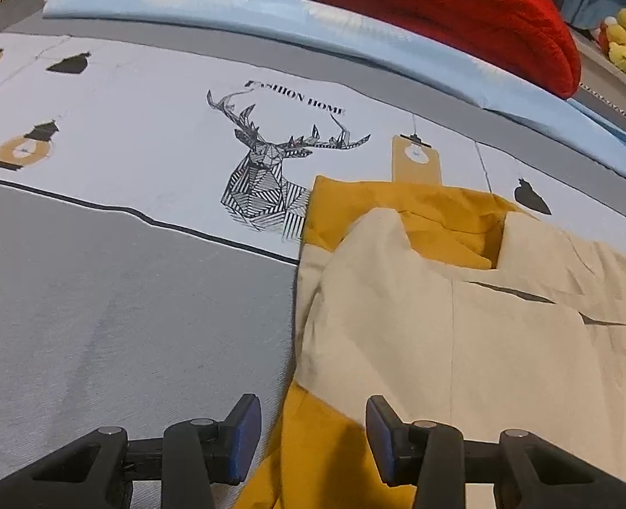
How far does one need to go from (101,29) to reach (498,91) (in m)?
0.670

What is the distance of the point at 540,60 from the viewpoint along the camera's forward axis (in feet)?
2.250

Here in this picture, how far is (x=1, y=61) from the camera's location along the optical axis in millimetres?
426

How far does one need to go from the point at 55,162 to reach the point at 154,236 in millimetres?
139

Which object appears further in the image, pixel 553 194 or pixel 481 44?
pixel 481 44

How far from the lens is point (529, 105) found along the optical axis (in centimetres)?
67.5

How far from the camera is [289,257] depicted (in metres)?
0.317

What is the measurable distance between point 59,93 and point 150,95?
4.44 inches

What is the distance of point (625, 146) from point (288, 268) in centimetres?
95.1

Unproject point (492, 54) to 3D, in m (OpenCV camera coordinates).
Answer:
(0.347, -0.404, 0.712)

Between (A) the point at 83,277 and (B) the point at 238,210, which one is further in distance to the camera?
(B) the point at 238,210

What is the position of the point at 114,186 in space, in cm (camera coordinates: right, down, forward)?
(-16.5, -6.0, 32.3)

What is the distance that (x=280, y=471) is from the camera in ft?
0.563

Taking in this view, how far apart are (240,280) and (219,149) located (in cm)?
15.5

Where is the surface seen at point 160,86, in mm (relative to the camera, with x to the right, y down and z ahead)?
(-175, -199, 442)

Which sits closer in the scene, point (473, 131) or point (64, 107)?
point (64, 107)

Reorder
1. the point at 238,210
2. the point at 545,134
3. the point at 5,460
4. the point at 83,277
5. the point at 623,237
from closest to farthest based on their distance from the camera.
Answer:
1. the point at 5,460
2. the point at 83,277
3. the point at 238,210
4. the point at 623,237
5. the point at 545,134

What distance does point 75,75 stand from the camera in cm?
42.7

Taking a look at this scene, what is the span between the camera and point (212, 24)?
0.585 m

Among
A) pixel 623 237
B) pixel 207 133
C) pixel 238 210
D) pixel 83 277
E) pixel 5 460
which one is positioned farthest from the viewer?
pixel 623 237

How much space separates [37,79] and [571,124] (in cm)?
90.2

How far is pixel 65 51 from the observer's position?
466mm

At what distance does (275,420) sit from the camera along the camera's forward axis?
0.232 metres
